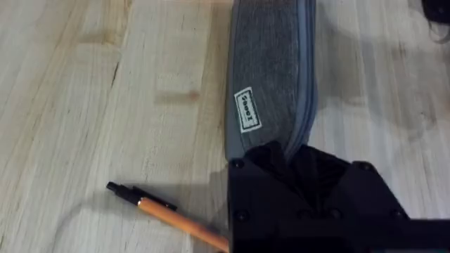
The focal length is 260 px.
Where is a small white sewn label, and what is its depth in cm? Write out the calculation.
Position in the image: (249, 118)
Endpoints: (240, 90), (251, 130)
Size in the image = sqrt((251 - 240)**2 + (130 - 90)**2) = 41 px
True size ~ 3.7 cm
Depth = focal length * true size / size in the image = 260 * 3.7 / 41 = 23.5 cm
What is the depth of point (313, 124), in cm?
27.6
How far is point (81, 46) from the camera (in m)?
0.27
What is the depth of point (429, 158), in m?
0.28
